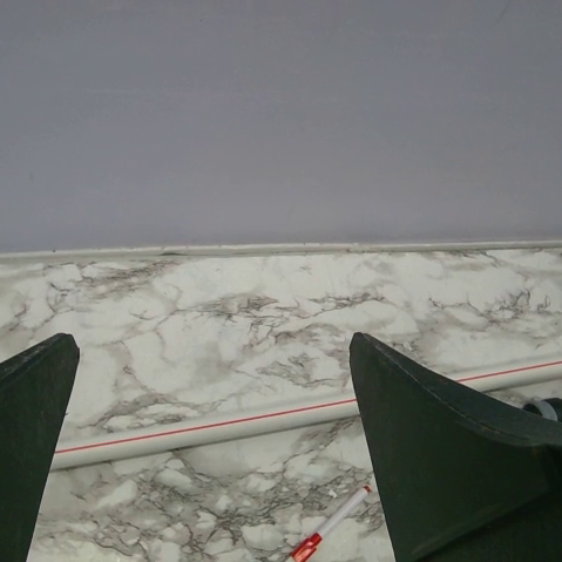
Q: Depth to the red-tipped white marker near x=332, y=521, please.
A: 44.8 cm
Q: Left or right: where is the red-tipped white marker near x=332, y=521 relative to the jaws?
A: right
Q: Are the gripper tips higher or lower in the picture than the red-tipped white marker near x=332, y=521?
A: higher
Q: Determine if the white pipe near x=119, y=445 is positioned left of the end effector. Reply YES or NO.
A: YES
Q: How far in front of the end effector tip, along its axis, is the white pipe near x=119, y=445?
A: 9.6 cm
